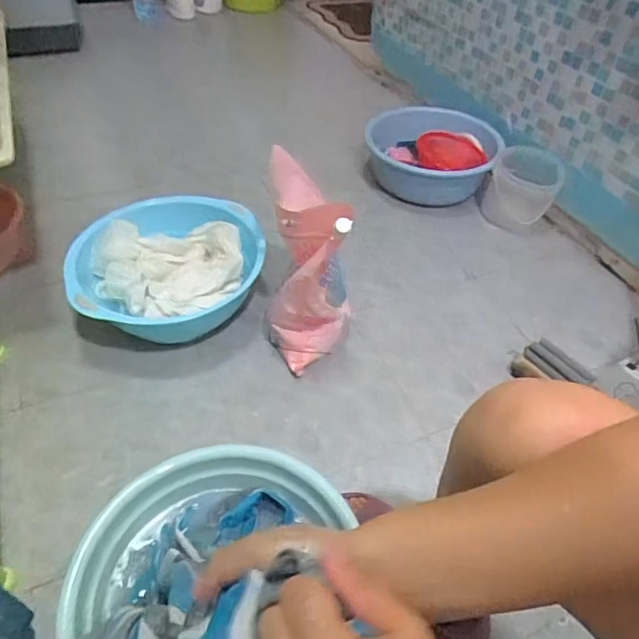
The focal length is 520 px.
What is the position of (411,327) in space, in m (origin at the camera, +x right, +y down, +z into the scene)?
(0.184, 0.017, 1.047)

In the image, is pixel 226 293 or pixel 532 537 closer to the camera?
pixel 532 537

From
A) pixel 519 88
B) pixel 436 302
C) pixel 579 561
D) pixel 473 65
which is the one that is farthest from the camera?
pixel 473 65

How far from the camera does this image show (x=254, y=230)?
1.055 m

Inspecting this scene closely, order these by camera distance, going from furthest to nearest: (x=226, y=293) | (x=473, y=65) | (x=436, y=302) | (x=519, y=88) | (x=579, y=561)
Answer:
(x=473, y=65) > (x=519, y=88) > (x=436, y=302) > (x=226, y=293) > (x=579, y=561)

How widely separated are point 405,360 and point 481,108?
85.4 centimetres

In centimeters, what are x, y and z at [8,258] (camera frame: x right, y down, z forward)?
(-66.1, -12.9, 111.5)

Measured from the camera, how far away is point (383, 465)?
82.6 cm

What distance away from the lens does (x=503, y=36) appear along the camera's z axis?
1389mm

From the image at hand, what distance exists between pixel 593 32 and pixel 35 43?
7.747 ft

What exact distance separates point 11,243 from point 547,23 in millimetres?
1283

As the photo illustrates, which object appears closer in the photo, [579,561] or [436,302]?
[579,561]

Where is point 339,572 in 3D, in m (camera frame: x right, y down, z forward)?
(0.010, 0.124, 0.257)

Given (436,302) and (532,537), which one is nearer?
(532,537)

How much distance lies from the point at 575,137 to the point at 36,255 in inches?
48.40

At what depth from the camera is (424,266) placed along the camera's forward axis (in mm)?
1170

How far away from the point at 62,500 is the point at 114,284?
39.1 centimetres

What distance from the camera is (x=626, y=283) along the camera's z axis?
1167 millimetres

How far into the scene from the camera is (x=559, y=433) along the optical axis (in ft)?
1.108

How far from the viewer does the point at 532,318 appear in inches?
42.54

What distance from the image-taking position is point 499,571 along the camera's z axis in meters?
0.272

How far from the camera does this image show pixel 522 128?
1.320 meters

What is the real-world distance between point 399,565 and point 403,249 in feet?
3.261
